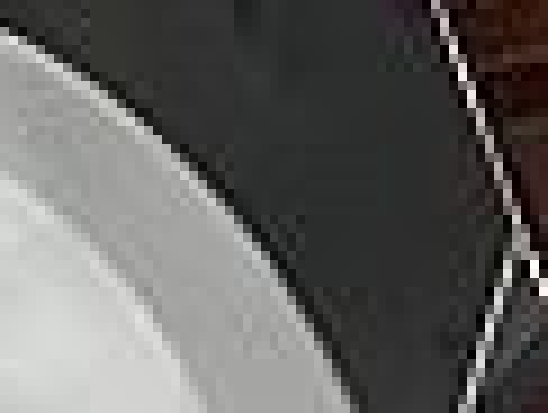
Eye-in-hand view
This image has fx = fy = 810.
Find the distance between pixel [363, 4] and the camera. Use m. -> 0.423
Which is at less depth: pixel [327, 381] or pixel [85, 58]? -> pixel [327, 381]
Has pixel [354, 372] got more than 0.18 m of space between it and the camera? (yes/no) -> yes
From this vantage point, how far off is pixel [58, 4] (m)? -> 0.457
Judging from the image, how far is pixel [85, 58] from pixel [543, 31] (m)? -> 0.389
So how far away from us is pixel [480, 381] in this picture (m)? -> 0.390
Depth to pixel [543, 31], please. Use m. -> 0.674
